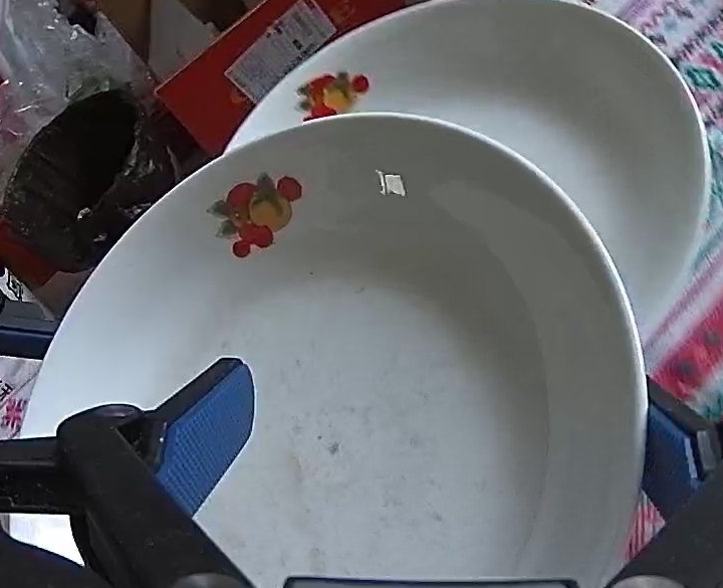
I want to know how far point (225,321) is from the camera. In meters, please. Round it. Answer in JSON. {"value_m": 0.19}
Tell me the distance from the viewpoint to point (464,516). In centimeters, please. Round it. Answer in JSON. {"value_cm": 14}
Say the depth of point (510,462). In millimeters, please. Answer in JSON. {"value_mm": 140}
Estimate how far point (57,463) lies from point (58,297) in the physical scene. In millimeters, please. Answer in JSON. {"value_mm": 951}
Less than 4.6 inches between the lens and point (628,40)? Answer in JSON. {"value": false}
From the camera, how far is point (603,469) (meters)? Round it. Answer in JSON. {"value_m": 0.12}
